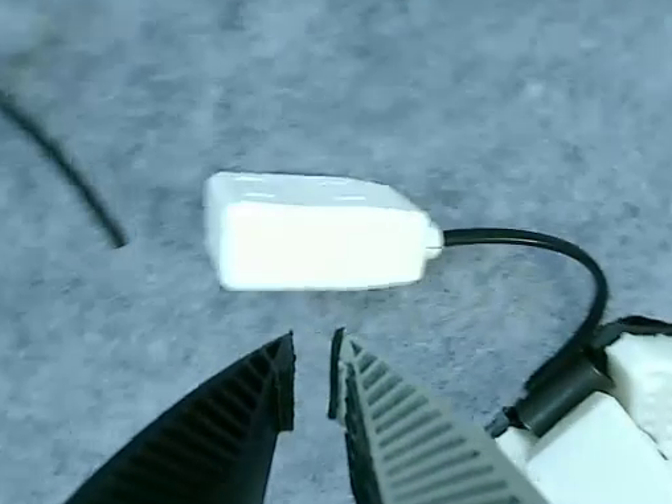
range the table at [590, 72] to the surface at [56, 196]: 0.136 m
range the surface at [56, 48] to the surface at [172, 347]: 0.086 m
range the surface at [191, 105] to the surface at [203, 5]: 0.021 m
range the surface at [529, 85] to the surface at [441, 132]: 0.025 m
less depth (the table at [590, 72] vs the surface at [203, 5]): the surface at [203, 5]
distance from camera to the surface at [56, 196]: 0.139 m
